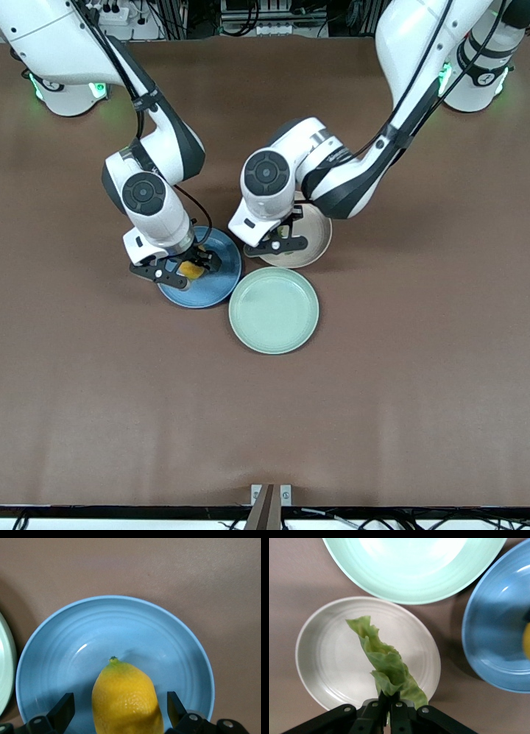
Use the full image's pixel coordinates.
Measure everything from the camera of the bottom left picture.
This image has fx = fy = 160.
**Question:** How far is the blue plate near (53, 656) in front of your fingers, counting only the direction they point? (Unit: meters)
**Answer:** Around 0.007 meters

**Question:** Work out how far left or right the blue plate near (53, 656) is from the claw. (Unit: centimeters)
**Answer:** 7.1 centimeters to the left

